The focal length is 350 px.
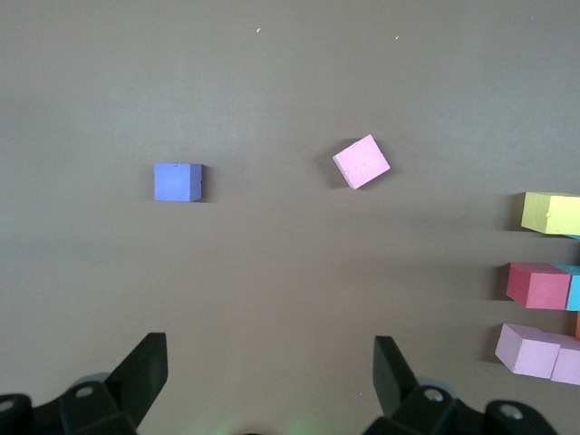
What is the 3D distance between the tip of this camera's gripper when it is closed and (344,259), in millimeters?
465

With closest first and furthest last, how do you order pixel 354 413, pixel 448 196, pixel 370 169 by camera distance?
pixel 370 169 < pixel 448 196 < pixel 354 413

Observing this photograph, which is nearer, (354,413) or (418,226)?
(418,226)

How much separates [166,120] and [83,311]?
0.40 m

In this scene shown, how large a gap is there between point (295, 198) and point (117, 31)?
404 mm

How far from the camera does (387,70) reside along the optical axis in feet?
1.84

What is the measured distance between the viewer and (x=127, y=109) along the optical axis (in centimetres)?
59.6

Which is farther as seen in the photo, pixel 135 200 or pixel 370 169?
pixel 135 200

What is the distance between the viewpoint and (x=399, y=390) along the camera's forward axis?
0.12 meters

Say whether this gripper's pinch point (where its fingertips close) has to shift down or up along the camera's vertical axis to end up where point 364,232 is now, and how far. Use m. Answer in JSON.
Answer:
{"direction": "up", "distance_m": 0.043}

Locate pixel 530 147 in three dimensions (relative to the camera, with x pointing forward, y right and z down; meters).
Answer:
(0.568, 0.388, -0.121)

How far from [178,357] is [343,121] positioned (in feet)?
1.73

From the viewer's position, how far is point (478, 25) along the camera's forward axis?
0.54 metres

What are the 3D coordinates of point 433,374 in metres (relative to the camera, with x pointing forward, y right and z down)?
(0.644, 0.260, 0.284)

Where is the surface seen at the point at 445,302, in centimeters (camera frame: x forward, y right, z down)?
(62.0, 27.1, 14.4)

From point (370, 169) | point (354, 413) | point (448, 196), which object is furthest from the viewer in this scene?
point (354, 413)

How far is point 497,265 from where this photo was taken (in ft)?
1.98

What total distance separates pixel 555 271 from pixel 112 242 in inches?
29.64

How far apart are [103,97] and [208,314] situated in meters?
0.42

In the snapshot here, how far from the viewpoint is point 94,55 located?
0.58 metres

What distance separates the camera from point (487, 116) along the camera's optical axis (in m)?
0.56

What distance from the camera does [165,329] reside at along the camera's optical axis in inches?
26.04

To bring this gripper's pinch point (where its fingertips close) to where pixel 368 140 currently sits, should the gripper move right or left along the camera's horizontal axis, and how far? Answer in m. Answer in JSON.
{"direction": "right", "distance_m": 0.123}

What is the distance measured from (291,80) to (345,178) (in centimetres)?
18.4

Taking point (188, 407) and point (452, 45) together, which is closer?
point (452, 45)

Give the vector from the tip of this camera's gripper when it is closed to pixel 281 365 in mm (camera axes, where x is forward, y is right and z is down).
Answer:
(495, -11, 210)

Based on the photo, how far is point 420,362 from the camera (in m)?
0.64
